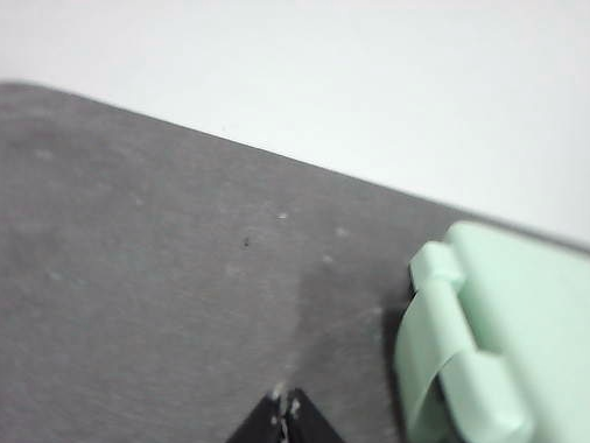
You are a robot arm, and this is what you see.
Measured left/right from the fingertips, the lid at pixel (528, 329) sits thirteen centimetres right.
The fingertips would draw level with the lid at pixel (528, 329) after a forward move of fourteen centimetres.
